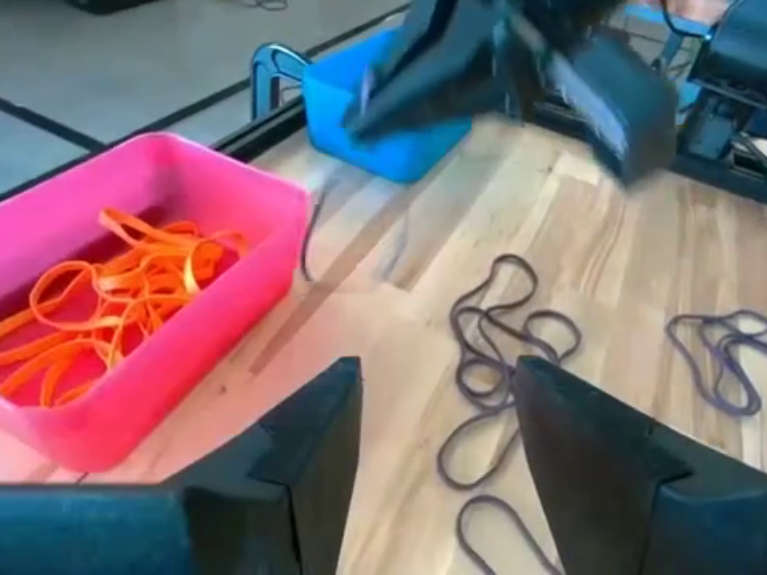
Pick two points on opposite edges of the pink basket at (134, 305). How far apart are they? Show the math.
True size ~ 13.6 cm
Edge pixels: (21, 194), (204, 373)
Size in the image = sqrt((204 - 21)**2 + (373 - 194)**2) = 256 px
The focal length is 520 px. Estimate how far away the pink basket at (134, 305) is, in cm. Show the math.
Depth = focal length * true size / size in the image = 520 * 13.6 / 256 = 27.6 cm
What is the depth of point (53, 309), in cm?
29.0
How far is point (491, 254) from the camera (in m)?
0.40
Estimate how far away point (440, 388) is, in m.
0.30
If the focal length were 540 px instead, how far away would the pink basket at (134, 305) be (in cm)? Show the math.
Depth = focal length * true size / size in the image = 540 * 13.6 / 256 = 28.7 cm
